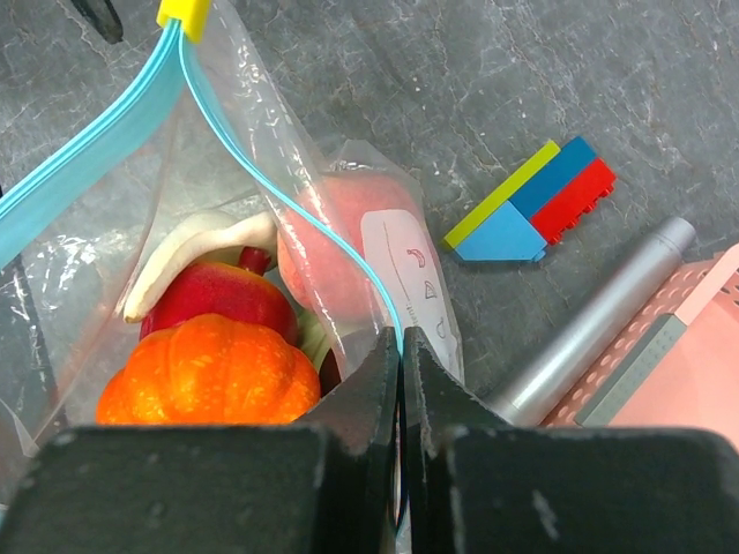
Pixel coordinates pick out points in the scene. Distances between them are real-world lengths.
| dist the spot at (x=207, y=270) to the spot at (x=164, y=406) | 7 centimeters |
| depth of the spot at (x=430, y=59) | 35 centimeters |
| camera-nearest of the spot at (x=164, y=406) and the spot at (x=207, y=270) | the spot at (x=164, y=406) |
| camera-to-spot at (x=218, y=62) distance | 14 centimeters |
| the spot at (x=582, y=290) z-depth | 34 centimeters |
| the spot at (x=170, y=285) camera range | 23 centimeters |
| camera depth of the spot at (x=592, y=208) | 34 centimeters |
